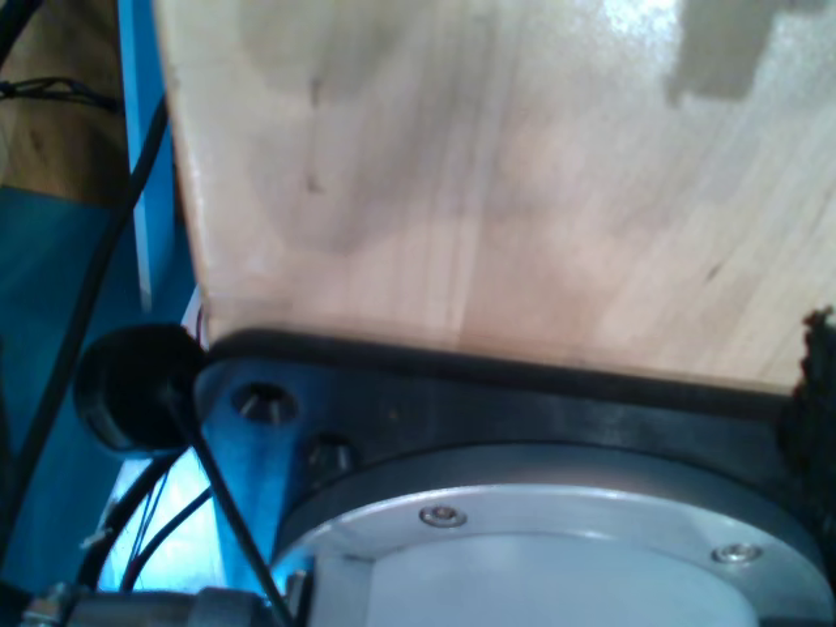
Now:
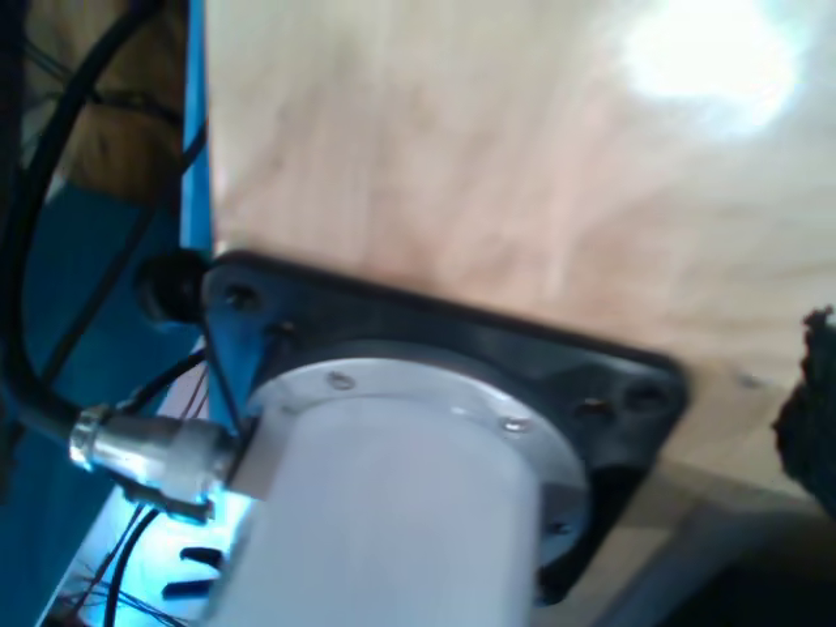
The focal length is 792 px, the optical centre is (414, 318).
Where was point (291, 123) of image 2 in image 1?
[338, 100]
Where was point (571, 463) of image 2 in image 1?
[819, 593]
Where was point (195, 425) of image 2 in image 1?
[212, 605]
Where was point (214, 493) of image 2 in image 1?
out of view
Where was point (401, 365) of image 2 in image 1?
[549, 489]
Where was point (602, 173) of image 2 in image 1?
out of view
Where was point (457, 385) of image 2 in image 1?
[645, 511]
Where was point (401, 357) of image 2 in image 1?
[546, 475]
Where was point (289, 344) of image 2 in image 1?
[346, 462]
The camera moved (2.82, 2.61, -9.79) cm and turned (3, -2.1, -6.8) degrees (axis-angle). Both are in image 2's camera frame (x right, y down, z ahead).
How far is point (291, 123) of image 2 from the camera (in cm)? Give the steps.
In image 1: (338, 100)
Lens distortion: small
Corrected for the turn = (338, 100) rotated by (-3, 2.1, 6.8) degrees = (391, 139)
Disparity in x = 391 − 291 = 100 px
Pixels from centre = 391 − 414 = -23 px
Depth = (focal length × move right − pixels from centre × move ahead) / disparity = (792 × 2.82 − (-23) × (-9.79)) / 100 = (2233.44 − 225.17) / 100 = 2008.27 / 100 = 20.1 cm
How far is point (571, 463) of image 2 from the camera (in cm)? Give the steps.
In image 1: (819, 593)
Lens distortion: small
Corrected for the turn = (819, 593) rotated by (-3, 2.1, 6.8) degrees = (826, 696)
Disparity in x = 826 − 571 = 255 px
Pixels from centre = 826 − 414 = 412 px
Depth = (focal length × move right − pixels from centre × move ahead) / disparity = (792 × 2.82 − 412 × (-9.79)) / 255 = (2233.44 − (-4033.48)) / 255 = 6266.92 / 255 = 24.6 cm
